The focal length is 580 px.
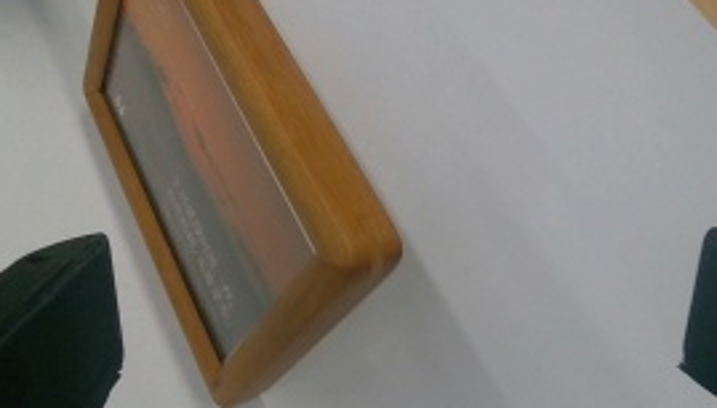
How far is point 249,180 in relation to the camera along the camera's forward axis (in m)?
0.182

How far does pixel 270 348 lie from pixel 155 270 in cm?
9.5

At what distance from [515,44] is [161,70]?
208 millimetres

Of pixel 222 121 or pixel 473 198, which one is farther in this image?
pixel 473 198

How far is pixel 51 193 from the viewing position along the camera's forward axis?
0.874 feet

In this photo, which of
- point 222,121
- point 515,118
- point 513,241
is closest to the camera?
point 222,121

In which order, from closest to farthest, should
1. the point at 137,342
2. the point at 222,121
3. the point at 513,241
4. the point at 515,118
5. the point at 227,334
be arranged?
the point at 222,121, the point at 227,334, the point at 137,342, the point at 513,241, the point at 515,118

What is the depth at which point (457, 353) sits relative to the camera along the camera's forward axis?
0.842 ft

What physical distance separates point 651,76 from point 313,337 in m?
0.267

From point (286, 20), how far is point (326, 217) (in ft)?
0.676

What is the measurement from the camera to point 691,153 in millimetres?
317

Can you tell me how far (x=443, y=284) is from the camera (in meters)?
0.270

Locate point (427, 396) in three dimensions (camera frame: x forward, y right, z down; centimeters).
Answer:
(24.7, 3.0, 8.2)

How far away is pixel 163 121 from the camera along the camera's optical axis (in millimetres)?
227

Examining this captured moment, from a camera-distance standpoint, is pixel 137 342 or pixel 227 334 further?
pixel 137 342

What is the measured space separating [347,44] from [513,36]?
0.098 m

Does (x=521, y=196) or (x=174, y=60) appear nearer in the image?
(x=174, y=60)

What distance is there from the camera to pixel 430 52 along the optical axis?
327 mm

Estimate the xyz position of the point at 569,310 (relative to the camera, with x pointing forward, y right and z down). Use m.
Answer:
(0.271, 0.098, 0.050)

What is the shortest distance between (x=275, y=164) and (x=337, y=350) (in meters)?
0.116

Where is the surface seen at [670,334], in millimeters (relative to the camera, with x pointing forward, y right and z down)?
(272, 146, 61)

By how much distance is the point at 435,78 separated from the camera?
320 millimetres

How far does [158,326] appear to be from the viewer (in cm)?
24.8
